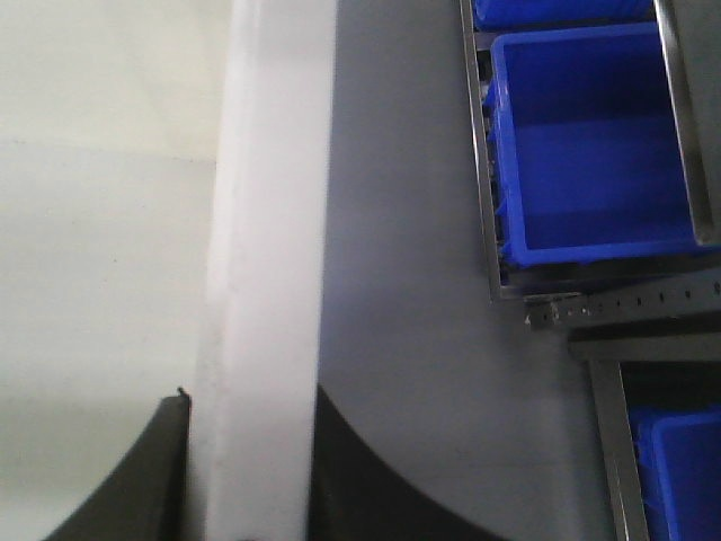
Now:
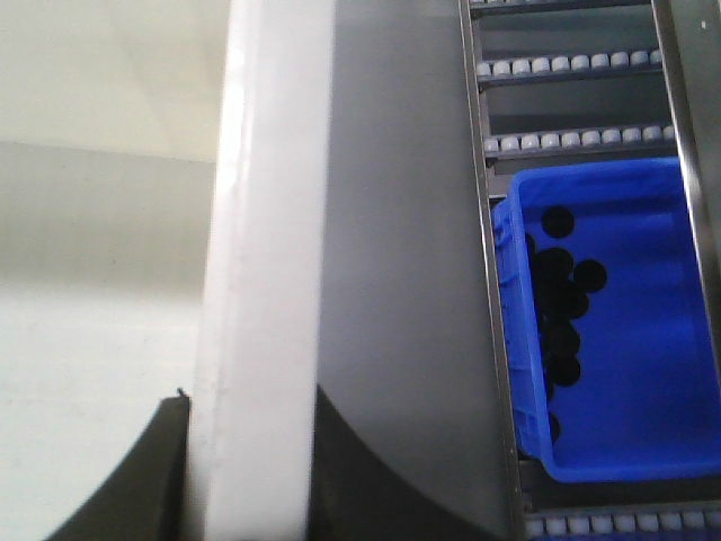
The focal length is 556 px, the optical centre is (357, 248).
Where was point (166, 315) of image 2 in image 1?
[164, 311]
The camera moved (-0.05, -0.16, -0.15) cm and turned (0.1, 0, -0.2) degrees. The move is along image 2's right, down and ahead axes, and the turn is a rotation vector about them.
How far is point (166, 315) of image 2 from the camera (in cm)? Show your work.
In image 1: (164, 311)
Lens distortion: small
With the camera's turn undone = (164, 311) rotated by (-0.1, 0, 0.2) degrees = (164, 311)
Disparity in y = 311 - 315 = -4 px, too small to triangulate
Depth ≈ 31.3 cm
